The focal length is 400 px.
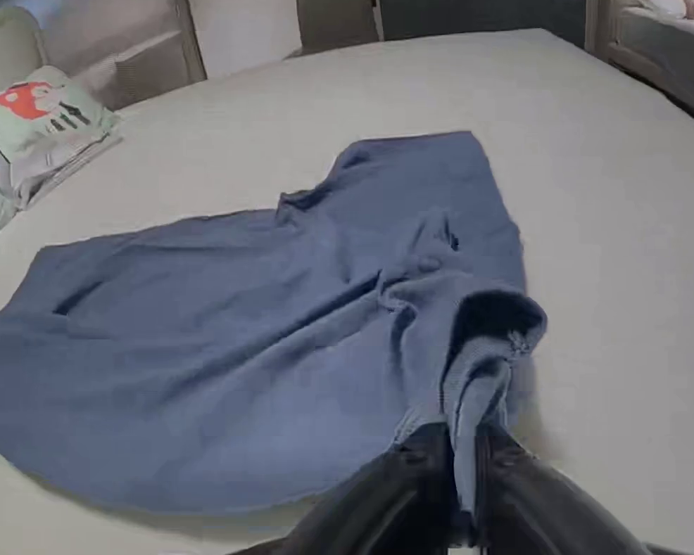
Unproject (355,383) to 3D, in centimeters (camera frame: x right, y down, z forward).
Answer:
(0.3, 5.4, 20.2)

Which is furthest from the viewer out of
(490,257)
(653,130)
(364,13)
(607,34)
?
(607,34)

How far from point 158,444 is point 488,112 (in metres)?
0.541

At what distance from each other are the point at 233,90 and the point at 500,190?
91.9cm

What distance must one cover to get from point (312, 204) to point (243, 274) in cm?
10.4

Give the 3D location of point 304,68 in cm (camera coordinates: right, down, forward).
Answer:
(-14.6, -56.0, 101.2)

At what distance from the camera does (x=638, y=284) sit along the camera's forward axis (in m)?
0.228

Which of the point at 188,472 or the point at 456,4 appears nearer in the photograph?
the point at 188,472

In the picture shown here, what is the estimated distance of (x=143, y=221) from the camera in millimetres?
499

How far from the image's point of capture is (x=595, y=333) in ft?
0.700

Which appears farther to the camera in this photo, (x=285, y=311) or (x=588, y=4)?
(x=588, y=4)

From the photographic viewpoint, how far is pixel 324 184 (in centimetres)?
40.3

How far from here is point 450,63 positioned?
0.768 metres

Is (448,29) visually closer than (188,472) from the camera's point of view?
No

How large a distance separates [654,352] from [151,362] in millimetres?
339

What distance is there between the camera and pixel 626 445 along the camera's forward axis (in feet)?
0.518

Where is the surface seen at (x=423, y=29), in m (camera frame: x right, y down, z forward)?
(0.421, -1.699, 2.370)

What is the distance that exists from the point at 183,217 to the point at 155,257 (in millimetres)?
81

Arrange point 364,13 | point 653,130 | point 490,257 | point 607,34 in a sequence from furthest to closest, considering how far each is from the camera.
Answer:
point 607,34 → point 364,13 → point 653,130 → point 490,257

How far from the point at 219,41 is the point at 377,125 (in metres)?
2.610

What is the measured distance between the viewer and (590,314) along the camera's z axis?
224mm

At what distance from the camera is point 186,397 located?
0.229 meters

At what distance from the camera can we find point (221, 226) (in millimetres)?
415
